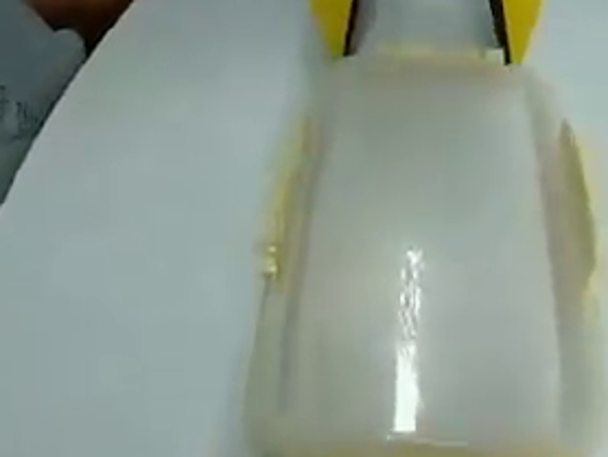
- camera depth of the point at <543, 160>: 17.3 cm
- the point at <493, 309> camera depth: 14.2 cm
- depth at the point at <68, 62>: 27.5 cm
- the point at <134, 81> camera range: 24.3 cm
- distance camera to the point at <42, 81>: 25.6 cm
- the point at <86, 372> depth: 15.4 cm
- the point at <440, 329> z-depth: 14.2 cm
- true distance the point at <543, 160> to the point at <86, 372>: 20.1 cm
